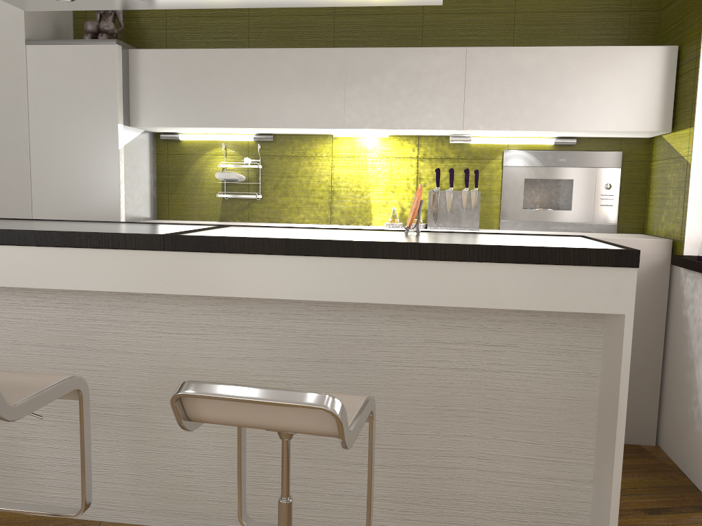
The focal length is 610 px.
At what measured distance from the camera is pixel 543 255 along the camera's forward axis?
1827 millimetres

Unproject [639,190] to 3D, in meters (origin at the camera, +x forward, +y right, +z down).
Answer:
(3.49, 1.66, -0.42)

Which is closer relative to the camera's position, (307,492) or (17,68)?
(307,492)

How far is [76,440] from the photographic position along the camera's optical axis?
2.32m

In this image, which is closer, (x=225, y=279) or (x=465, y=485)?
(x=225, y=279)

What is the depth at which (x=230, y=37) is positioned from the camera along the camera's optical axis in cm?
369

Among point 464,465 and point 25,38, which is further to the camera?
point 25,38

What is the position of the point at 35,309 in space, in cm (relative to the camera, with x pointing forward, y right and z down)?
(228, -119, 18)

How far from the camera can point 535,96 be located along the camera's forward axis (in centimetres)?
319

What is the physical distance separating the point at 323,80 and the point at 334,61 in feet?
0.38

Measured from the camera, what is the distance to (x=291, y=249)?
1921mm

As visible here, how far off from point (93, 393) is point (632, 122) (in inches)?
112

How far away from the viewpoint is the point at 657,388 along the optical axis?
315cm

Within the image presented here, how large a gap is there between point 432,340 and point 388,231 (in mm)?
575

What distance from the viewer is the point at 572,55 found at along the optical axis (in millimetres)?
3146

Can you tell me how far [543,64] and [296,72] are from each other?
4.31 feet

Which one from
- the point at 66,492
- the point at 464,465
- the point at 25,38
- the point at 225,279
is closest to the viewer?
the point at 225,279

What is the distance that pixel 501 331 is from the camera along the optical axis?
2076 millimetres

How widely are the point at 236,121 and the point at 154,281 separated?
165cm

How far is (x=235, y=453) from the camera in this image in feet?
7.37

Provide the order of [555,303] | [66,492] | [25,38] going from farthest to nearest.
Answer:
[25,38], [66,492], [555,303]

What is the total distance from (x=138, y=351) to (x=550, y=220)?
7.95 feet

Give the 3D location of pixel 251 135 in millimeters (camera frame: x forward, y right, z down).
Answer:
(3710, -609, -780)
